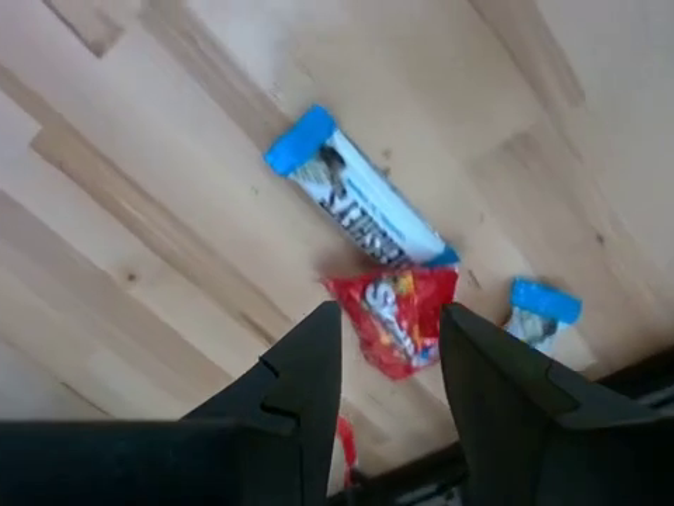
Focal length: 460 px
Checking: how far is the red wrapped candy bar near (395, 322) from my camera right now? I need it in cm.
21.2 cm.

Checking: how far is the light blue-and-white wrapped bar near (360, 204) from my camera right now? I need it in cm.
19.6 cm.

Please give distance of the red wrapped candy bar near (395, 322) from the light blue-and-white wrapped bar near (360, 204). I need it in cm.
5.8 cm.

